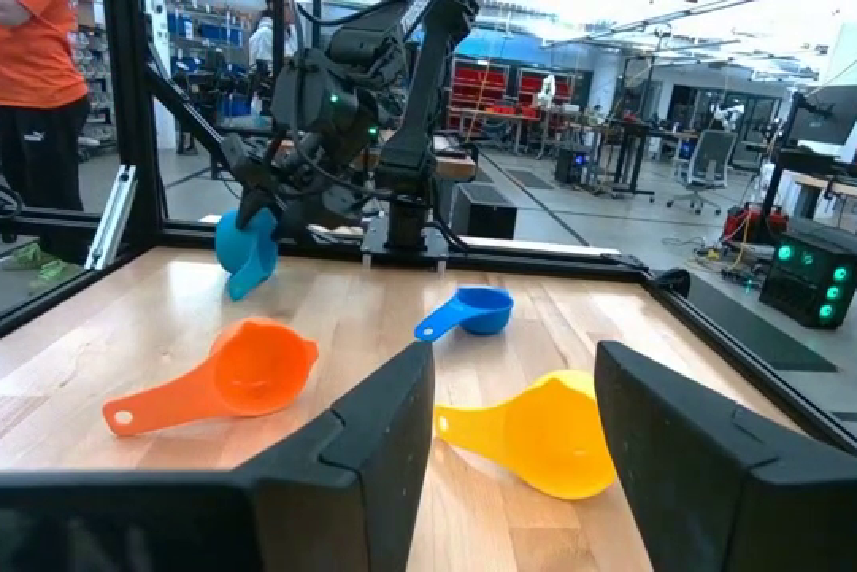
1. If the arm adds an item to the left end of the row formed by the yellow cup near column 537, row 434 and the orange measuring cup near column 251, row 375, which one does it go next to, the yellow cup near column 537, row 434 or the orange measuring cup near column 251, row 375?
The orange measuring cup.
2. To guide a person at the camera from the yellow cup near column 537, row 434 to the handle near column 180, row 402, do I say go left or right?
Left.
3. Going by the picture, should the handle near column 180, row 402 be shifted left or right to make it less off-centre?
Right.
